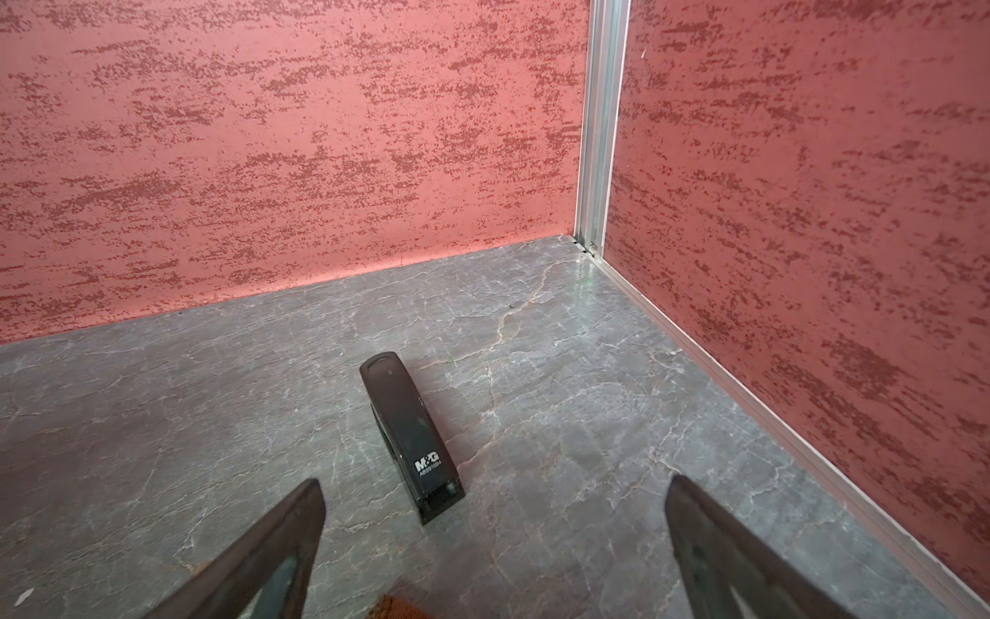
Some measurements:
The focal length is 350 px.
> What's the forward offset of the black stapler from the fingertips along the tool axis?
About 0.090 m along the axis.
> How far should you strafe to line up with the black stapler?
For the black stapler: 0.048 m left.
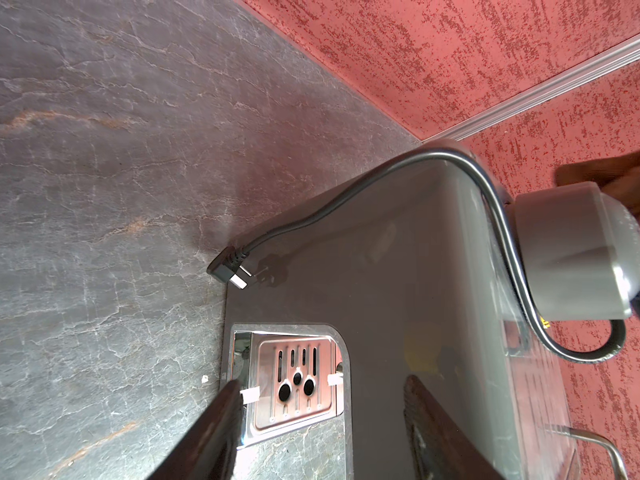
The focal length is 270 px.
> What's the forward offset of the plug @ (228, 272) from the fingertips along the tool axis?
About 0.147 m along the axis.
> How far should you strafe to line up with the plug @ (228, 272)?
For the plug @ (228, 272): 0.087 m left.
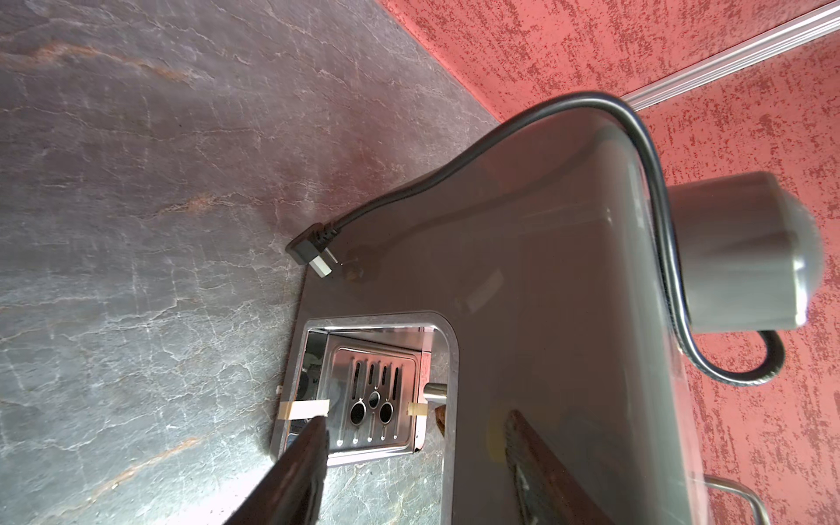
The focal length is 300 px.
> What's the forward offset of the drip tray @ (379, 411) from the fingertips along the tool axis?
About 0.140 m along the axis.
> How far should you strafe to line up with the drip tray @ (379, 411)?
For the drip tray @ (379, 411): 0.038 m left.
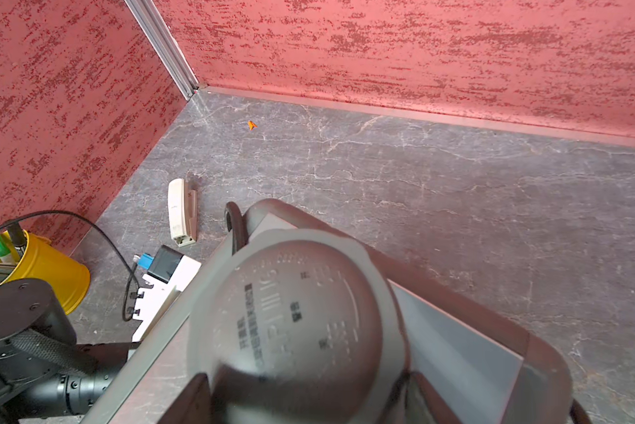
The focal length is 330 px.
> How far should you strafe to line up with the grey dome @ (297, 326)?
For the grey dome @ (297, 326): 0.002 m left.
